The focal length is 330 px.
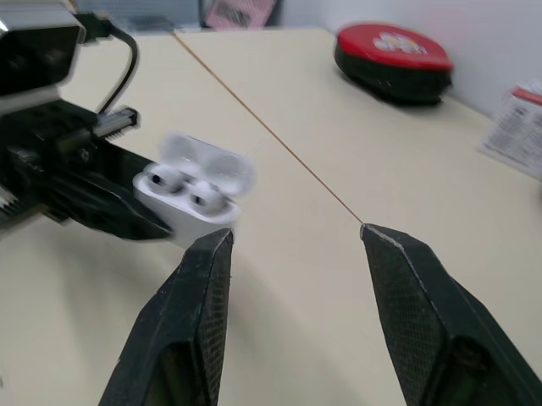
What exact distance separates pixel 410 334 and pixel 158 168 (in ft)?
0.43

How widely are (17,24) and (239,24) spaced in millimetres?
1011

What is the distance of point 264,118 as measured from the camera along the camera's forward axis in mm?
459

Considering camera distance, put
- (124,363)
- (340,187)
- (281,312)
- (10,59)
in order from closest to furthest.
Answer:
(124,363), (10,59), (281,312), (340,187)

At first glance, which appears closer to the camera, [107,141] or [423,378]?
[423,378]

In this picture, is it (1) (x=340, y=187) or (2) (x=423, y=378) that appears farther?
(1) (x=340, y=187)

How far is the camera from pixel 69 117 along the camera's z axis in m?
0.17

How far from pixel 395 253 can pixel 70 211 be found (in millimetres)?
156

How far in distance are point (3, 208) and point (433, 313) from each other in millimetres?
183

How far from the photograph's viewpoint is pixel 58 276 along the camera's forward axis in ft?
0.77

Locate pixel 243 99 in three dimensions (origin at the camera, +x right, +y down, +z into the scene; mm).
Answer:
(-43, -156, 492)

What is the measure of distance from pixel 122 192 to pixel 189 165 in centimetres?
3.5

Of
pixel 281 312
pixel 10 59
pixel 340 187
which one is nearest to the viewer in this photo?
pixel 10 59

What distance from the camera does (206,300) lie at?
0.07m

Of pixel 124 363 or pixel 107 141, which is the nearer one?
pixel 124 363

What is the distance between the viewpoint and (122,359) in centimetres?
5.8

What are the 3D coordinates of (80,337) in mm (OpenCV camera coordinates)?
(-124, 86, 210)

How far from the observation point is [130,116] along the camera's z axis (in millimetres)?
205

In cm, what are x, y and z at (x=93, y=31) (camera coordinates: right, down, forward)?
(-10.1, -9.7, 18.3)

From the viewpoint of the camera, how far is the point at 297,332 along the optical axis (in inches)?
8.83

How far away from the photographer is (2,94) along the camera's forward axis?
0.15 meters

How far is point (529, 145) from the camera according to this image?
44.8cm

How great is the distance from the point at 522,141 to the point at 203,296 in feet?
1.78
